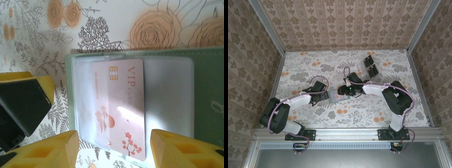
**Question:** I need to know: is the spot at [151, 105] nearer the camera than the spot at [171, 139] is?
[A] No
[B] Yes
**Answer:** A

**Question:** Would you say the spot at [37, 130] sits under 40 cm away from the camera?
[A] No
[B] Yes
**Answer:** B

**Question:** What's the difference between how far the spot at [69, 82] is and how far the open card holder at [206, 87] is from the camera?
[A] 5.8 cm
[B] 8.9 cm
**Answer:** B

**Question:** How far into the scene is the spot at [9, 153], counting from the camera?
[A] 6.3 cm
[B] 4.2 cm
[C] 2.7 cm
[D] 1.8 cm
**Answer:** A

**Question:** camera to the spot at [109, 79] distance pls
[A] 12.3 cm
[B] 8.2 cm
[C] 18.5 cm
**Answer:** A

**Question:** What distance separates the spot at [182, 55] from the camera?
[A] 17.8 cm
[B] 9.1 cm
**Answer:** B

